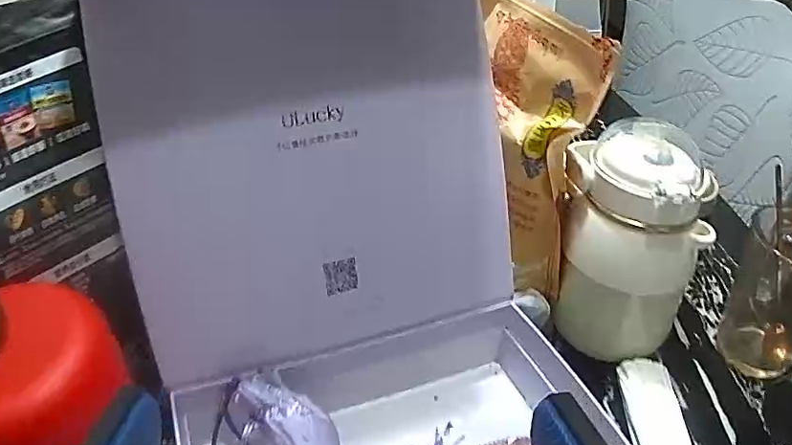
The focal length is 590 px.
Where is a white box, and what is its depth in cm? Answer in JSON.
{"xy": [228, 33], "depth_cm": 28.6}
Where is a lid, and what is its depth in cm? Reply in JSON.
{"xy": [642, 172], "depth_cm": 31.4}
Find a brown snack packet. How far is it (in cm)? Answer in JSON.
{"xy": [552, 73], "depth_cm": 32.6}
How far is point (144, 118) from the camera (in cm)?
28.4
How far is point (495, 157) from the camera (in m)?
0.339
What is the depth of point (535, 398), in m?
0.351
